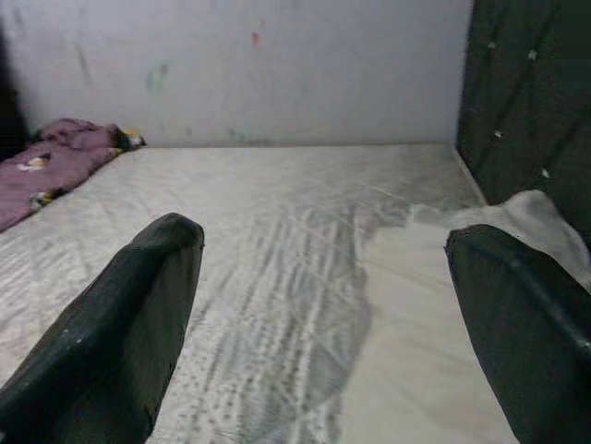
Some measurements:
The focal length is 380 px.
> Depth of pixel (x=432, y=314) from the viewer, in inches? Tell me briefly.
The z-distance from the camera to pixel (x=432, y=314) is 16.1 inches.
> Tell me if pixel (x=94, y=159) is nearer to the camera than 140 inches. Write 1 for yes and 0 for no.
1
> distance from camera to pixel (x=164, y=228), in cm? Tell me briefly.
The camera sees pixel (x=164, y=228) at a depth of 8.5 centimetres.
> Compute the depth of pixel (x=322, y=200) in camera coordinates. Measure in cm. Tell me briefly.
The z-distance from the camera to pixel (x=322, y=200) is 101.7 centimetres.
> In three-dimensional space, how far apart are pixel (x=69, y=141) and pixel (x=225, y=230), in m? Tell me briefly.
A string stretched from pixel (x=69, y=141) to pixel (x=225, y=230) would measure 1.017 metres.
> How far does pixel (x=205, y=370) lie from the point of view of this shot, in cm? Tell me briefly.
Looking through the camera, pixel (x=205, y=370) is about 55.8 centimetres away.
